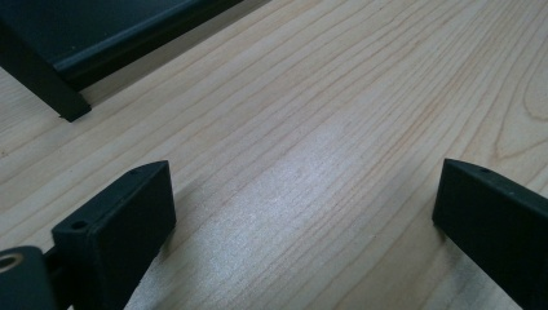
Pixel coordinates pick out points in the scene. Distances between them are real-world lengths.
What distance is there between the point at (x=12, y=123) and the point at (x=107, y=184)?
~2.3 cm
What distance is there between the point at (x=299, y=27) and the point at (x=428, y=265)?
~5.1 cm
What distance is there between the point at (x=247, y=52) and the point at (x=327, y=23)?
~1.9 cm
